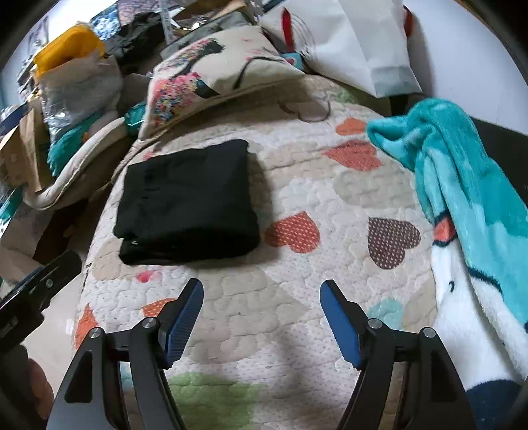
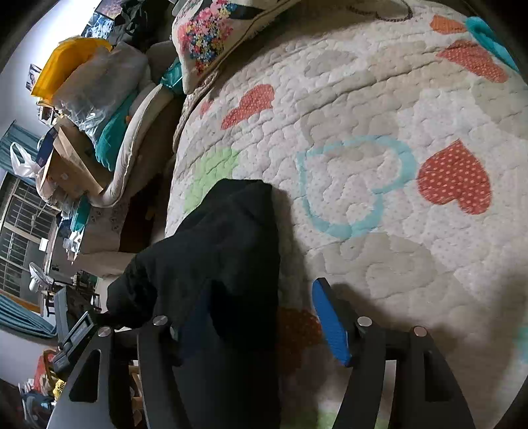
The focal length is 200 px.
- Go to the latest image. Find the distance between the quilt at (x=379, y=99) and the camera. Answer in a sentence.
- Measured from the camera, the quilt at (x=379, y=99) is 0.13 metres away.
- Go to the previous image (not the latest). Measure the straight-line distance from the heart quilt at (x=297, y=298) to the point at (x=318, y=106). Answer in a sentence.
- In the real scene, the heart quilt at (x=297, y=298) and the point at (x=318, y=106) are separated by 0.42 metres, point to point.
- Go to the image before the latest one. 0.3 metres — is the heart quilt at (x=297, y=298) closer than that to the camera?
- Yes.
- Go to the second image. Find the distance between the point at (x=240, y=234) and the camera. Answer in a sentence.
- Relative to the camera, the point at (x=240, y=234) sits at a depth of 0.15 metres.
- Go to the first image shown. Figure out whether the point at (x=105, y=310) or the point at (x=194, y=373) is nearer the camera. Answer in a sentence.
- The nearer to the camera, of the point at (x=194, y=373) and the point at (x=105, y=310), is the point at (x=194, y=373).
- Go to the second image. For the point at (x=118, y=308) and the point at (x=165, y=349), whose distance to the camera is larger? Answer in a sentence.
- When the point at (x=118, y=308) and the point at (x=165, y=349) are compared by camera distance, the farther is the point at (x=118, y=308).
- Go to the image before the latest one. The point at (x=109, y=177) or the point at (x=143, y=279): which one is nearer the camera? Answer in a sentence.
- From the camera's viewpoint, the closer of the point at (x=109, y=177) and the point at (x=143, y=279) is the point at (x=143, y=279).
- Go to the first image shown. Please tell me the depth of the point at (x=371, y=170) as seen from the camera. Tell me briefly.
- The point at (x=371, y=170) is at a depth of 0.27 metres.
